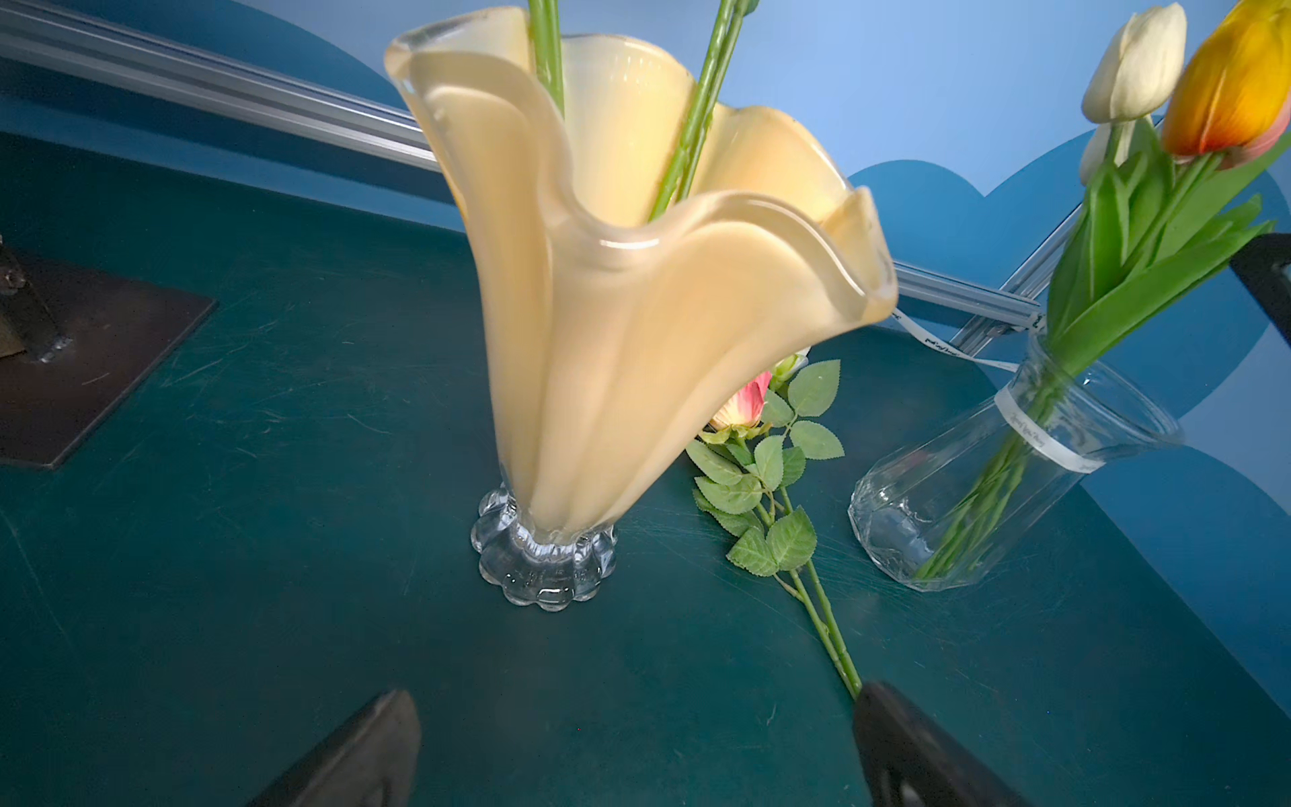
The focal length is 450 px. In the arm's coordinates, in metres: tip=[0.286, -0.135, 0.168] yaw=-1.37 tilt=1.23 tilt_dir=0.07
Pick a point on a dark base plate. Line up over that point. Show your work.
Dark base plate: at (123, 321)
Spot straight below the gripper: (522, 787)
Offset right in the picture ~ -0.270 m
Offset up in the picture ~ 0.202 m
Picture right, in the arm's axes = (cos(yaw), sin(yaw)) = (cos(-1.37), sin(-1.37)) = (0.199, -0.980)
Picture up, in the arm's axes = (-sin(yaw), cos(yaw)) = (0.980, 0.199)
Move = offset right * picture right + offset up * picture up = -0.270 * (0.199, -0.980) + 0.202 * (0.980, 0.199) = (0.144, 0.305) m
Target = tip + move = (0.286, -0.135) + (0.144, 0.305) = (0.430, 0.170) m
Distance to move = sqrt(0.144**2 + 0.305**2) = 0.337 m
Already lined up (within 0.02 m)? 0.337 >= 0.02, so no
